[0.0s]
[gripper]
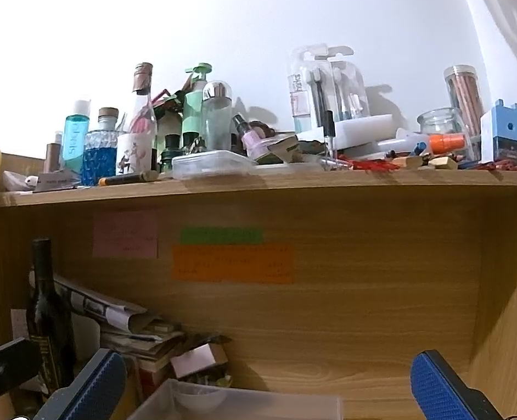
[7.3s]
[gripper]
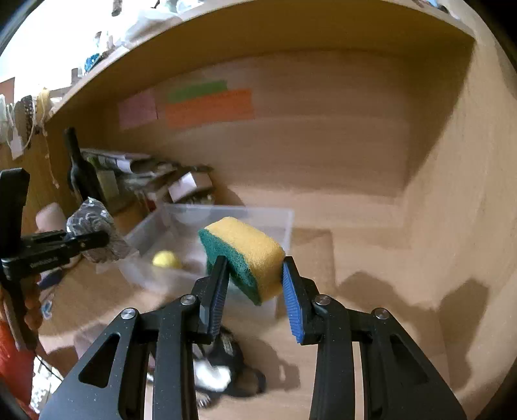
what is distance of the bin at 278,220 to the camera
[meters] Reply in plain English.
It's roughly 0.323 m from the lens.

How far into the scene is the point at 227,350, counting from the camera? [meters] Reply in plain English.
The camera is 0.160 m from the point at 227,350.

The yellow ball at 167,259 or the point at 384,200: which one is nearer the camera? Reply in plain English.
Going with the yellow ball at 167,259.

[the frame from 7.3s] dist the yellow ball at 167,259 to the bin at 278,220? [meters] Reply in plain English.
Looks like 0.191 m.

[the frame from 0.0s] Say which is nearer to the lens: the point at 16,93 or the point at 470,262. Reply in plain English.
Pretty sure it's the point at 470,262.

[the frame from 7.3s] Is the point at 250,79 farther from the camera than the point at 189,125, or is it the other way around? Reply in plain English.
It would be the point at 189,125.

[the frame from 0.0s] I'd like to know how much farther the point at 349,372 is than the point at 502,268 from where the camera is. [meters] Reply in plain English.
0.117 m farther.

